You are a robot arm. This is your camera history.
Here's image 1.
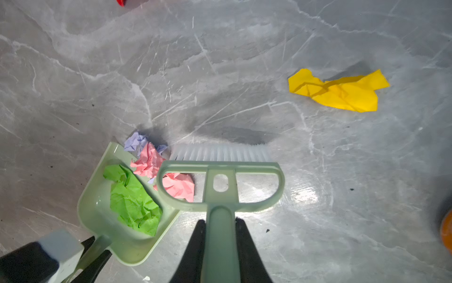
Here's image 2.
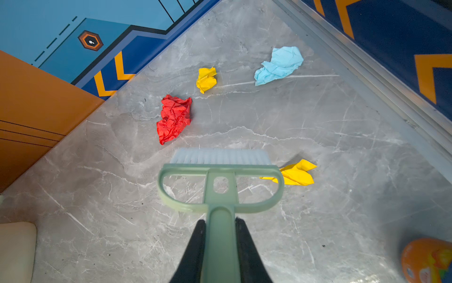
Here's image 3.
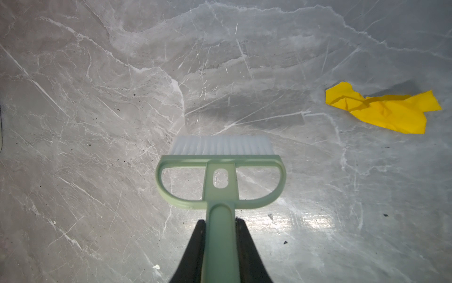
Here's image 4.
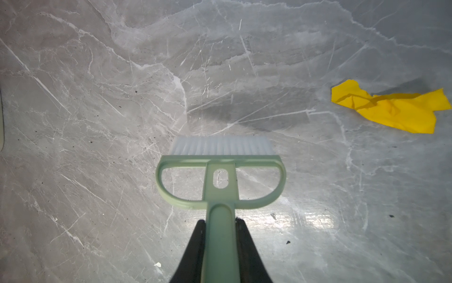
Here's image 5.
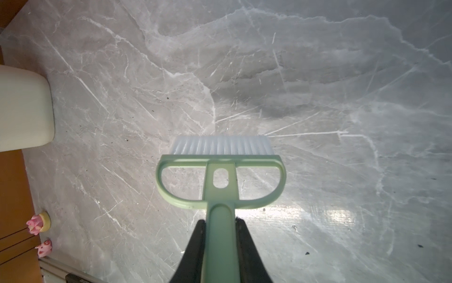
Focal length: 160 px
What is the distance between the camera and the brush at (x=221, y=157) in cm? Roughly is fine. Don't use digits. Thirteen centimetres.
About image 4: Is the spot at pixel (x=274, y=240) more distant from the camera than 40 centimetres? No.
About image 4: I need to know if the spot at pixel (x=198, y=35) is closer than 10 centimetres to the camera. No.
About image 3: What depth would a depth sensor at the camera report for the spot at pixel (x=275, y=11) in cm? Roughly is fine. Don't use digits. Eighteen centimetres.
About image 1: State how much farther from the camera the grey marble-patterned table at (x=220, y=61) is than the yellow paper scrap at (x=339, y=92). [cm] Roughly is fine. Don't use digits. Three centimetres.
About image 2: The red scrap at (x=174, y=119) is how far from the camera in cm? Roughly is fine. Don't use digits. Thirty-four centimetres.
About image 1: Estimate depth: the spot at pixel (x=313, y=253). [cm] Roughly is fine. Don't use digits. Nineteen centimetres.
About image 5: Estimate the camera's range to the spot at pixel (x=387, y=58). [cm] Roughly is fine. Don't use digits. Fifteen centimetres.
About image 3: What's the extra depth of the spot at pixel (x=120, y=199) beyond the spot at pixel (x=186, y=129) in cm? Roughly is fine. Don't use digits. Four centimetres.
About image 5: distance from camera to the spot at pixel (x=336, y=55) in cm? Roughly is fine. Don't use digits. Seventeen centimetres.
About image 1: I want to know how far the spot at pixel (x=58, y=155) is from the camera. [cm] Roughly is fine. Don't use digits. Twenty-five centimetres.
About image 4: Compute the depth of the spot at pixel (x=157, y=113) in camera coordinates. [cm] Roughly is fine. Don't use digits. Twenty-three centimetres.
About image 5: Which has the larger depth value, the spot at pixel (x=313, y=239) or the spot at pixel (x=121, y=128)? The spot at pixel (x=121, y=128).
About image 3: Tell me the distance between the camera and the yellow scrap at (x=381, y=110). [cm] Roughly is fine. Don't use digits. Fifteen centimetres.
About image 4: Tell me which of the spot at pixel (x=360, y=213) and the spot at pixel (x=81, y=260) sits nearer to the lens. The spot at pixel (x=360, y=213).
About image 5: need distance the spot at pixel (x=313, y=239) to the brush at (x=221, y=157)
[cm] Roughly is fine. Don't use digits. Sixteen centimetres.
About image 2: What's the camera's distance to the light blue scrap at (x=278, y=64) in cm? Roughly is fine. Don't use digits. Thirty-one centimetres.
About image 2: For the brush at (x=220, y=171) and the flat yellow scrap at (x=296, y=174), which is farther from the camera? The flat yellow scrap.
